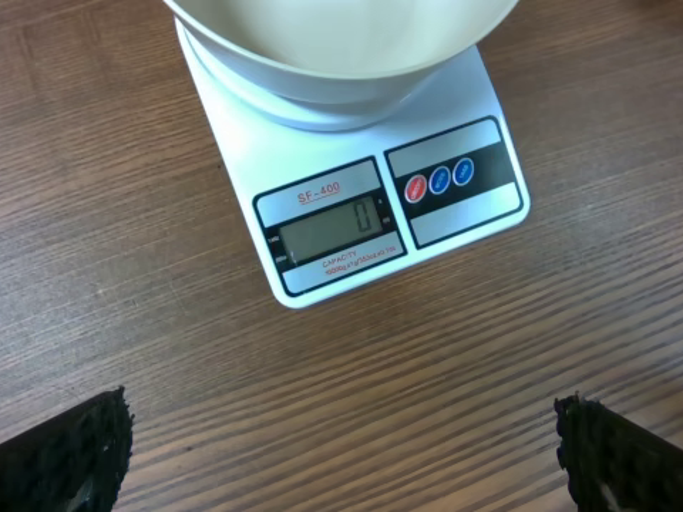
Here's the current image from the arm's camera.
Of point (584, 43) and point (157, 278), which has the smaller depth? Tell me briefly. For point (584, 43) versus point (157, 278), closer to the camera is point (157, 278).
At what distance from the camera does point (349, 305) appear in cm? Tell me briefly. Point (349, 305) appears at a camera distance of 25.8 centimeters.
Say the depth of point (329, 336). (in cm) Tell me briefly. Seen from the camera, point (329, 336) lies at a depth of 25.5 centimeters.
